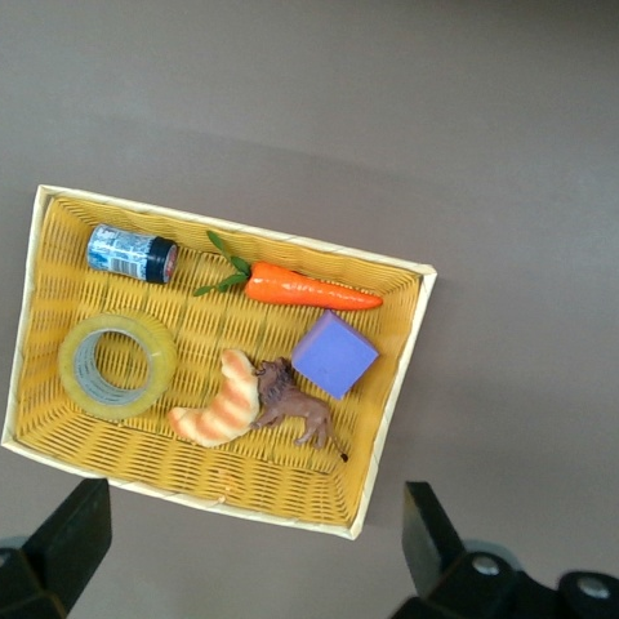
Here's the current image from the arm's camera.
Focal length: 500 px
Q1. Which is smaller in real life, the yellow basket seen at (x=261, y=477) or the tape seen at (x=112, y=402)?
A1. the tape

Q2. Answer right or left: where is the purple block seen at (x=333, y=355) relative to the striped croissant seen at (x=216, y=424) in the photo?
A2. right

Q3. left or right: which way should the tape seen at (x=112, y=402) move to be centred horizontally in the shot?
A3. right

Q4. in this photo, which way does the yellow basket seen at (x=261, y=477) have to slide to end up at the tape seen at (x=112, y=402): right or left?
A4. left

